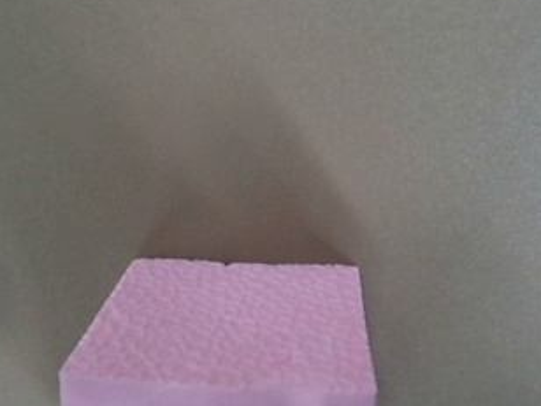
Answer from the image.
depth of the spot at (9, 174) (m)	0.178
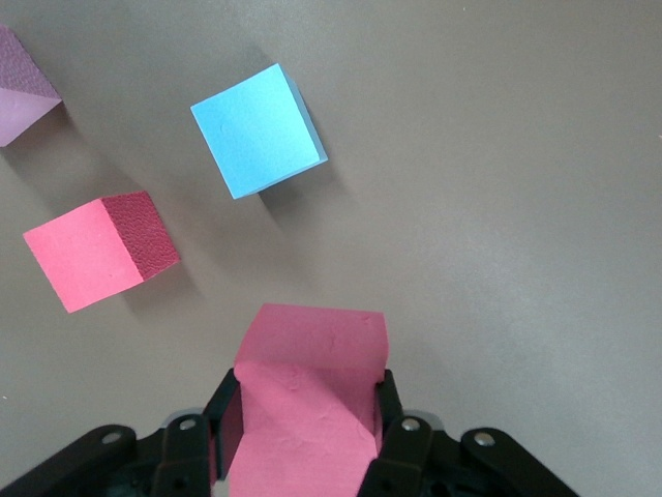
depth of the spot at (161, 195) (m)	0.309
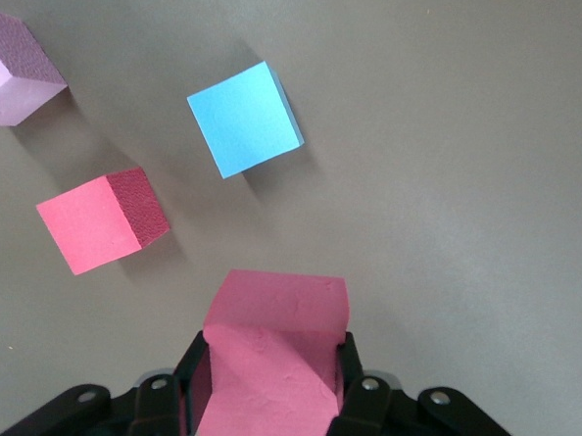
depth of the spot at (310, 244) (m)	0.337
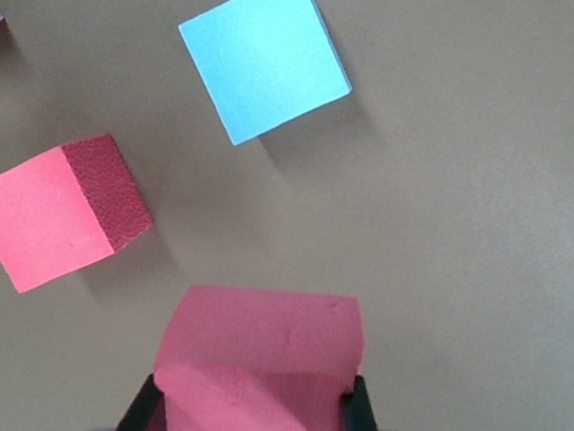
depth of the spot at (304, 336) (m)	0.155
